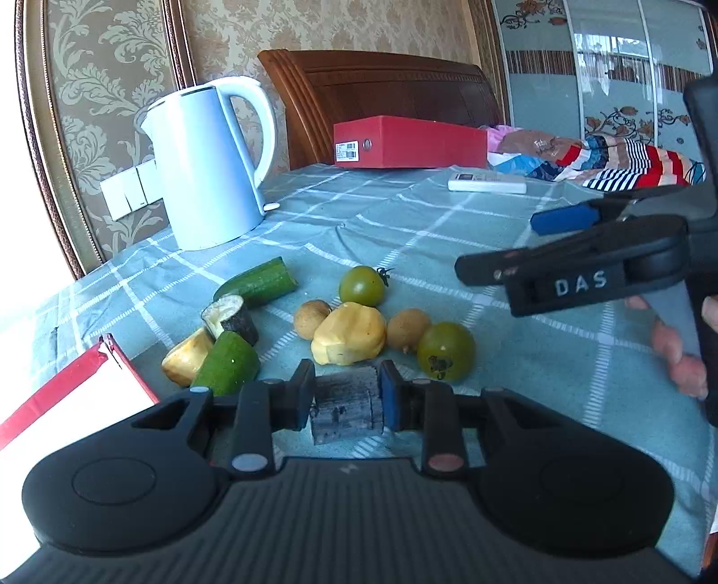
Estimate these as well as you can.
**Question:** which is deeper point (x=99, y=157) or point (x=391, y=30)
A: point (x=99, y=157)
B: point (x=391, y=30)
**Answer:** B: point (x=391, y=30)

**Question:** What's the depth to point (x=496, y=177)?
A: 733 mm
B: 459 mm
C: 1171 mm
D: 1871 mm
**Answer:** B: 459 mm

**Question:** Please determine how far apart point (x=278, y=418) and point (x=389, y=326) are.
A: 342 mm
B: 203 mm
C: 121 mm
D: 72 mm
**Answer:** C: 121 mm

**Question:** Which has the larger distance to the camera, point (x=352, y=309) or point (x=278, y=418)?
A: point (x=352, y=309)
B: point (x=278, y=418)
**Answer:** A: point (x=352, y=309)

